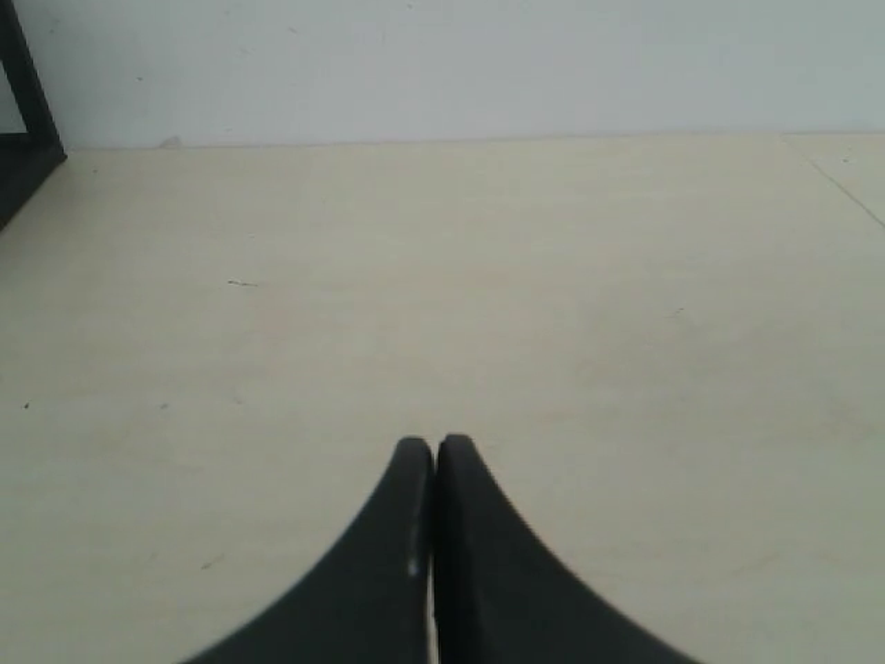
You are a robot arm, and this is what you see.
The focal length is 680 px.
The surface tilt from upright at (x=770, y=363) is 90 deg.
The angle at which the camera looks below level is 38 deg.
